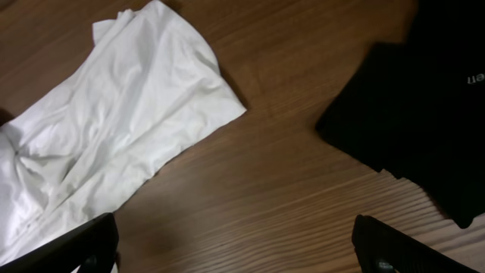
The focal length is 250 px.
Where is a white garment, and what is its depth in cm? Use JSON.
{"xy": [145, 99], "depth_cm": 40.0}
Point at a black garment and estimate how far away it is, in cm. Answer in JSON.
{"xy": [403, 118], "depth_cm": 32.7}
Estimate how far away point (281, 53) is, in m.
0.354
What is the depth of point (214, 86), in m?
0.375
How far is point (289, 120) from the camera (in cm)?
36.1
